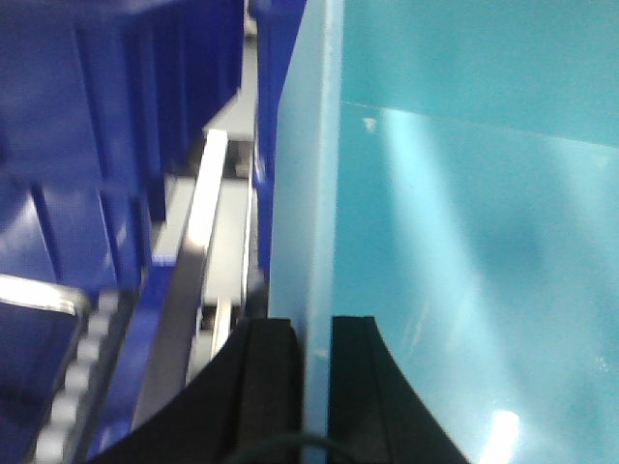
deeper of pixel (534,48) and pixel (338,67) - Pixel (534,48)
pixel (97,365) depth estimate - 0.50 m
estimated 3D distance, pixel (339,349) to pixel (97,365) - 0.47 m
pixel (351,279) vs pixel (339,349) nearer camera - Pixel (339,349)
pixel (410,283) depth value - 0.21 m
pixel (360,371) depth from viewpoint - 0.09 m
